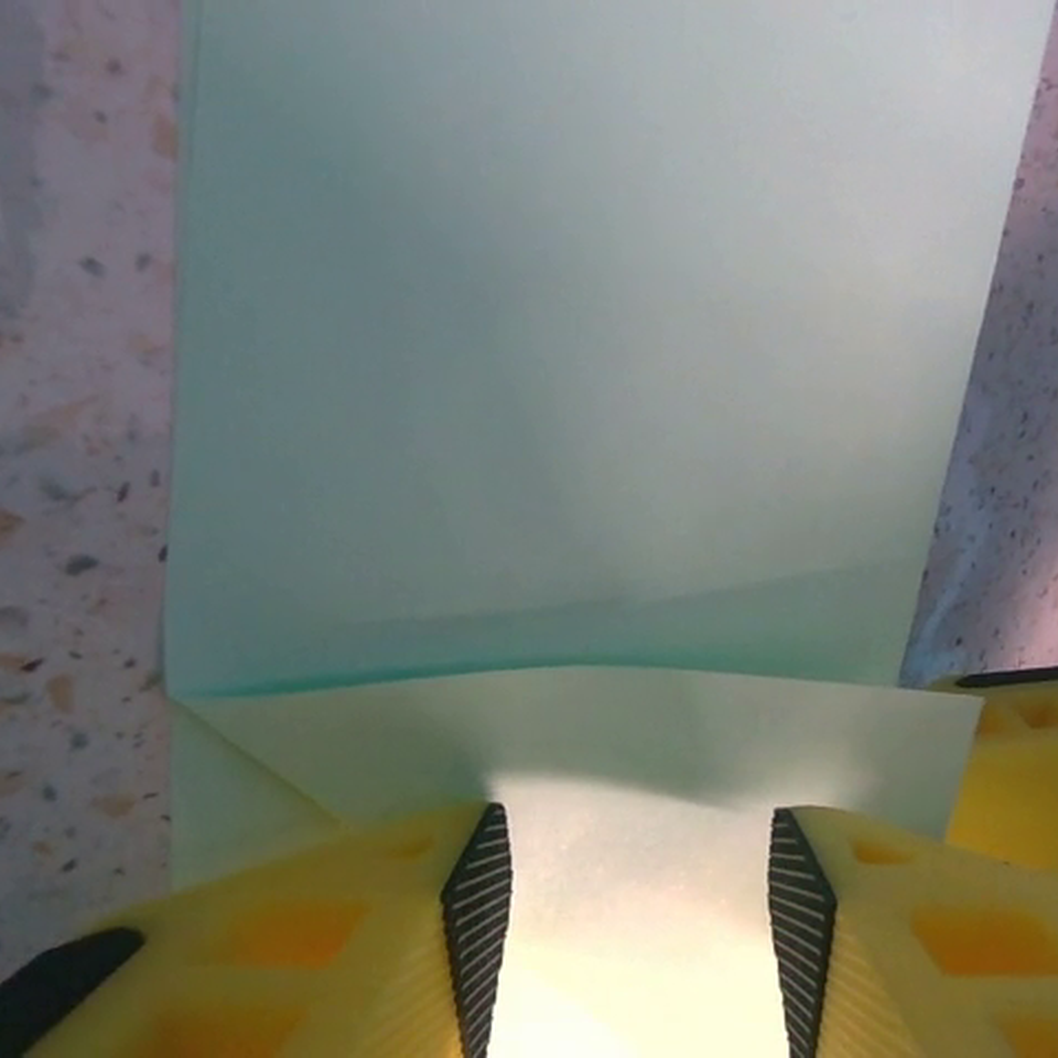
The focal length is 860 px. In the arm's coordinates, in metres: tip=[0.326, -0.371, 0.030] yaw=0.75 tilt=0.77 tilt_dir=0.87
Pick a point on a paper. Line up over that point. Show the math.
Paper: pixel (580, 303)
Going straight down, the gripper lands at: (549, 774)
Error right in the picture ≈ 0.009 m
Error up in the picture ≈ 0.055 m
Picture right, in the arm's axes = (cos(yaw), sin(yaw)) = (cos(0.75), sin(0.75)) = (0.732, 0.682)
Picture up, in the arm's axes = (-sin(yaw), cos(yaw)) = (-0.682, 0.732)
Move = error right * picture right + error up * picture up = 0.009 * (0.732, 0.682) + 0.055 * (-0.682, 0.732) = (-0.031, 0.046) m
New position = tip + move = (0.326, -0.371) + (-0.031, 0.046) = (0.295, -0.325) m
Length of the move = sqrt((-0.031)^2 + 0.046^2) = 0.055 m
Lined up before the move (within 0.02 m)? 0.055 >= 0.02, so no
